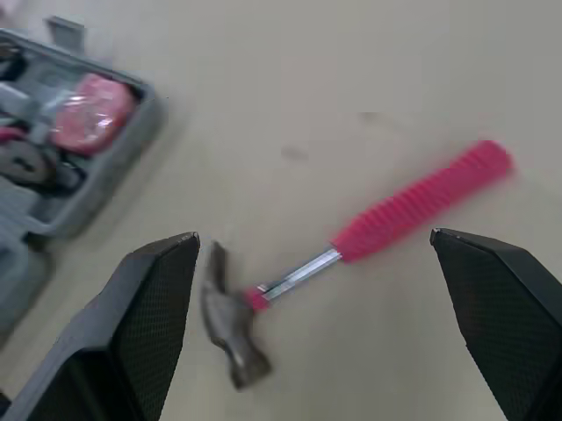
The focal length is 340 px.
- Is the camera more than 15 in away from the point at [401, 194]?
= No.
- In this picture, how far from the camera is the point at [97, 229]? I need it in inches. Digits only.
= 8.4
- The point at [22, 63] is how far from the point at [49, 288]? I need it in inches. Digits only.
= 7.4
- the depth at the point at [49, 288]? I need it in inches. Digits only.
= 8.1
- How far away from the viewer does the point at [219, 314] sit? I need it in inches. Digits only.
= 6.8
- Tell me the distance from the viewpoint to the point at [22, 63]. I need it in inches. Digits only.
= 10.7
